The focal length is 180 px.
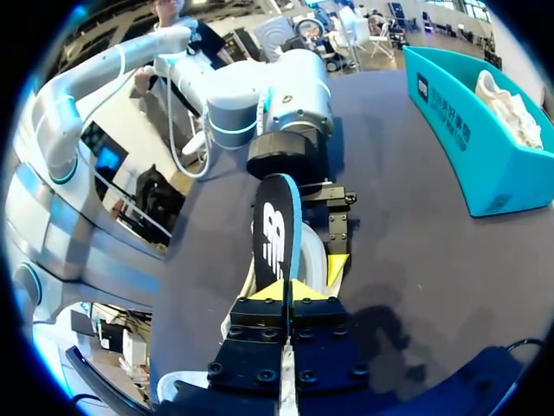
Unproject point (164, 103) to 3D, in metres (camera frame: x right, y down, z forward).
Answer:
(-1.744, -1.527, 1.749)

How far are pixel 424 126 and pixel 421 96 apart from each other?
7.2 centimetres

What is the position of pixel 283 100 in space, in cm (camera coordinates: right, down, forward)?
(-0.8, -14.9, 21.0)

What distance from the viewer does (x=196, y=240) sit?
365 mm

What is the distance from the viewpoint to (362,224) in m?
0.238

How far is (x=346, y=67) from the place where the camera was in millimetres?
2148

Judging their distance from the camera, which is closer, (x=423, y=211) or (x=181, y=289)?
(x=423, y=211)

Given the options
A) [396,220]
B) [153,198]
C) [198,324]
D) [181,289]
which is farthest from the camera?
[153,198]

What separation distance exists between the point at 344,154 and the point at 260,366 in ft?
1.083

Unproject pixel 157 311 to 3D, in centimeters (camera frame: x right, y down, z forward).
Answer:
(-32.8, 24.4, 31.5)

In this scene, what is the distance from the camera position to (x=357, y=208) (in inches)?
9.92

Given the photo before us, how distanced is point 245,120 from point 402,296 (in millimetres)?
349

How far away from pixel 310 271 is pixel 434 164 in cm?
27.0

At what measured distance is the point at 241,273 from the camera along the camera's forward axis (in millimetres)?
278

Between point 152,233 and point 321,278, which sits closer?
point 321,278

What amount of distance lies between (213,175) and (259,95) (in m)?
0.297

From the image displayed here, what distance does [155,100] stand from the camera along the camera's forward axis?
1.683 m

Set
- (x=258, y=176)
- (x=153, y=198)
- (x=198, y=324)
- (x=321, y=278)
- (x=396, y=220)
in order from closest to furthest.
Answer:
(x=321, y=278), (x=258, y=176), (x=396, y=220), (x=198, y=324), (x=153, y=198)

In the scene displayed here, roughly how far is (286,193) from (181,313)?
13.93 inches

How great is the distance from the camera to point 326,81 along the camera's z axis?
238 mm

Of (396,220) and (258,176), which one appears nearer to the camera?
(258,176)

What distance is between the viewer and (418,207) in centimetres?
21.0

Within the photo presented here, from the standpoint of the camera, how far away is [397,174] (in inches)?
9.77
